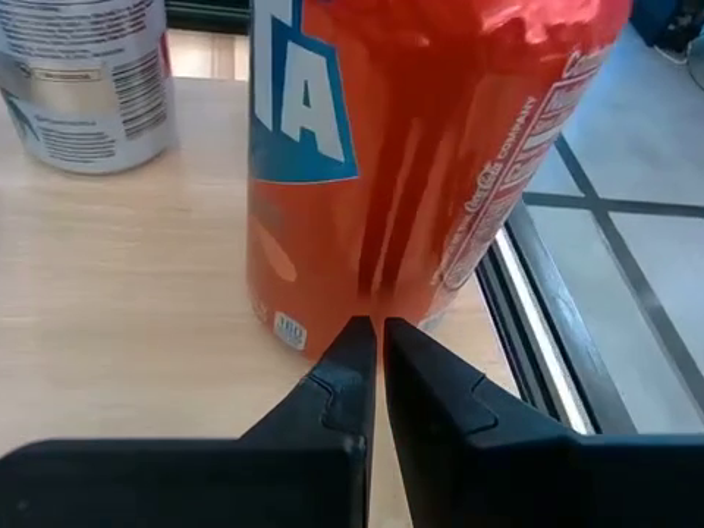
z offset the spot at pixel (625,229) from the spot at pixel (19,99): 162.2 cm.
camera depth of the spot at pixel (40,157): 16.7 cm.
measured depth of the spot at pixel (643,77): 260.3 cm.
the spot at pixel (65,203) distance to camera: 16.4 cm.
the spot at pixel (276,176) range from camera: 9.7 cm.
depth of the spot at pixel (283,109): 8.5 cm.
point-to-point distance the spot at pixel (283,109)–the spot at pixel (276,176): 1.6 cm.
